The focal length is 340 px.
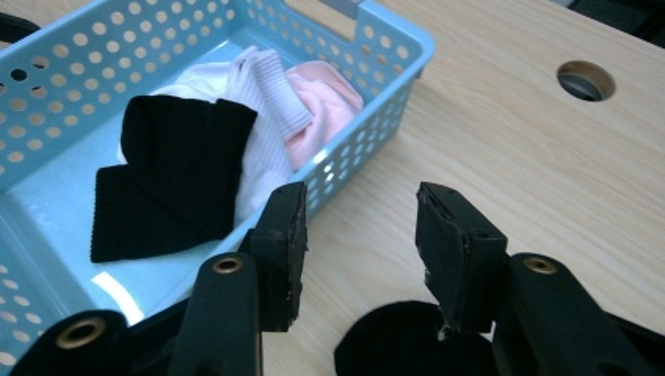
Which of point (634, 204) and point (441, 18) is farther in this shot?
point (441, 18)

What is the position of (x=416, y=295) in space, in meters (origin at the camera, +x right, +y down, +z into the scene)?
(0.056, 0.071, 0.224)

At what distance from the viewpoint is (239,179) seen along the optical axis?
8.38 inches

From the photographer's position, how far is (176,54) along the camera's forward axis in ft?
0.988

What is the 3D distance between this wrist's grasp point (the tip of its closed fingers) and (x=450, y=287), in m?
0.042

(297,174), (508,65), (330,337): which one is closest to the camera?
(297,174)

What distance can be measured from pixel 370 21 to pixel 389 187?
0.386 ft

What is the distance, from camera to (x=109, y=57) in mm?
261

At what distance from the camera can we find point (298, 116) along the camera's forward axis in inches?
10.15

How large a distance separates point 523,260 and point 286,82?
0.233 meters

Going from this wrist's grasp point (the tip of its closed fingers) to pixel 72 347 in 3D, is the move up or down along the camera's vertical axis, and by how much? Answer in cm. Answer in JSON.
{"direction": "down", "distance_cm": 1.8}

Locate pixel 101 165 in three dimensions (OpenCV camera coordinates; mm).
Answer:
(-185, -18, 272)

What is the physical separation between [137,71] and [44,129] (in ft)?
0.266

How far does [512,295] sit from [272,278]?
4.9cm

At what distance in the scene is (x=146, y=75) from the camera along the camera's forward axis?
292 millimetres

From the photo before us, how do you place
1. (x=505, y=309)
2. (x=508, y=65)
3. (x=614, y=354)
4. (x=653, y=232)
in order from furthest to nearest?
(x=508, y=65), (x=653, y=232), (x=505, y=309), (x=614, y=354)

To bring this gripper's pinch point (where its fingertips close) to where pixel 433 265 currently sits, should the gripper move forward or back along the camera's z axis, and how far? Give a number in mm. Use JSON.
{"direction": "back", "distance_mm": 25}

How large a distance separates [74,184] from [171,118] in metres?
0.093

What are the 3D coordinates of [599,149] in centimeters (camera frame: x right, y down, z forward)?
(21.5, -3.1, 27.1)

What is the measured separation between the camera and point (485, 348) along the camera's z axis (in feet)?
0.681

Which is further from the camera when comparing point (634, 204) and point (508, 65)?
point (508, 65)

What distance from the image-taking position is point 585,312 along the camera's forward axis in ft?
0.179

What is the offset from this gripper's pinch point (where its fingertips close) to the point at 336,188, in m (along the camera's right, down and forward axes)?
(-0.006, -0.006, 0.135)

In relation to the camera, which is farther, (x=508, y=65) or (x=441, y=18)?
(x=441, y=18)

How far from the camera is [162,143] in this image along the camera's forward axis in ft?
0.835

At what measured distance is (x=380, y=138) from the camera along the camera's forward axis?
10.04 inches

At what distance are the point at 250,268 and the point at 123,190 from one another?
219mm
